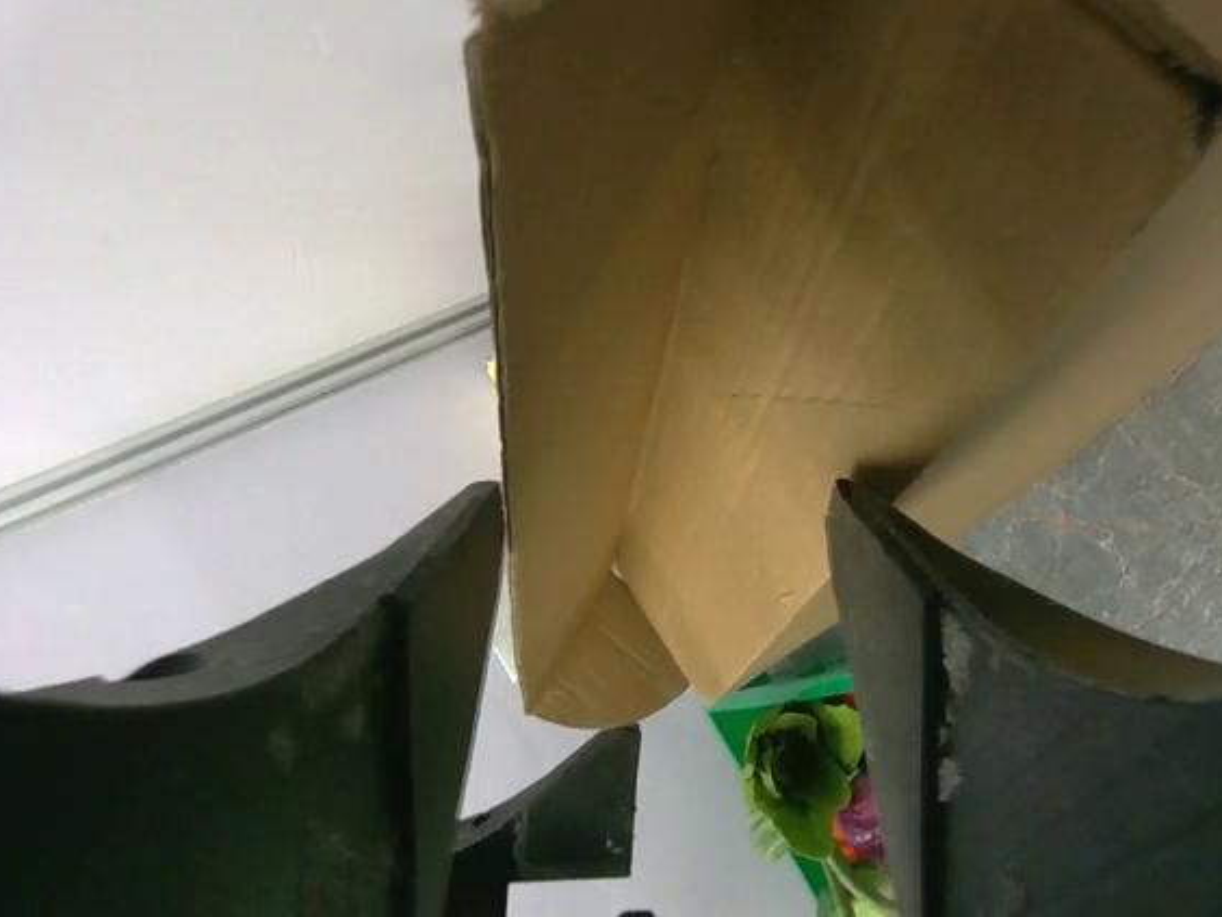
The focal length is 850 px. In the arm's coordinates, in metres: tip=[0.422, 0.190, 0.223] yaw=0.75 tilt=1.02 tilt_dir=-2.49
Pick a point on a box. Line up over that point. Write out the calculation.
Box: pixel (880, 174)
Where the gripper would land: (788, 438)
Error right in the image ≈ 0.011 m
Error up in the image ≈ 0.061 m
Image right, in the arm's axes = (cos(yaw), sin(yaw)) = (cos(0.75), sin(0.75)) = (0.732, 0.682)
Image up, in the arm's axes = (-sin(yaw), cos(yaw)) = (-0.682, 0.732)
Move = error right × image right + error up × image up = 0.011 × (0.732, 0.682) + 0.061 × (-0.682, 0.732) = (-0.034, 0.052) m
New position = tip + move = (0.422, 0.190) + (-0.034, 0.052) = (0.388, 0.242) m
Distance to move = √((-0.034)² + 0.052²) = 0.062 m
Lined up already (within 0.02 m)? 0.062 ≥ 0.02, so no
